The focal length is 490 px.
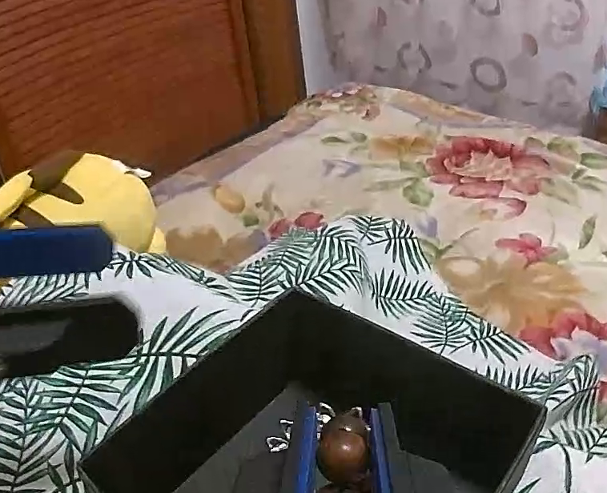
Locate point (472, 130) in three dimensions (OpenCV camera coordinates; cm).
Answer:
(42.1, -30.2, 117.7)

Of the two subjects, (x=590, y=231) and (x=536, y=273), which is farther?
(x=590, y=231)

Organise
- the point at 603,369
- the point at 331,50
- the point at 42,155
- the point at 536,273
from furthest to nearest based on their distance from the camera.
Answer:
the point at 331,50 → the point at 42,155 → the point at 536,273 → the point at 603,369

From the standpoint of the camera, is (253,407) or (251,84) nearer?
(253,407)

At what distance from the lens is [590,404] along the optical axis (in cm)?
45.4

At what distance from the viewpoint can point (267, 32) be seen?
1356 mm

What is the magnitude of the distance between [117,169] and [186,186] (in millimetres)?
250

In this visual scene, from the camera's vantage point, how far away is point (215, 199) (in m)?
0.922

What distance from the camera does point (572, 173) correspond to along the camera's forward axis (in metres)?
0.962

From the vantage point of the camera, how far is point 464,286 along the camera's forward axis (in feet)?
2.295

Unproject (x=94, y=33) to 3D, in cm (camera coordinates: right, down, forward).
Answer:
(-43.8, -45.2, 89.9)

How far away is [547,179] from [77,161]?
903mm

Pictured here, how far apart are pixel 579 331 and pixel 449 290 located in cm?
19.9

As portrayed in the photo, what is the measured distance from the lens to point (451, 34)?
1834 mm

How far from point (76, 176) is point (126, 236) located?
0.125 metres

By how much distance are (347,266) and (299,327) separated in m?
0.395

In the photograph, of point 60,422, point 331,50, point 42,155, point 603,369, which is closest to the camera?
point 60,422

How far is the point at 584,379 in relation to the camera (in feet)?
1.472

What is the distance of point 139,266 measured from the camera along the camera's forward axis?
36.5cm

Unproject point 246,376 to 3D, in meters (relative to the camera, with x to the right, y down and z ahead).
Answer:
(-0.027, 0.060, 0.224)

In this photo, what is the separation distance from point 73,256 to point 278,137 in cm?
103.6

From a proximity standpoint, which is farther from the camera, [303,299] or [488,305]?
[488,305]

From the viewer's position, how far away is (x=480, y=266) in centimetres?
73.4
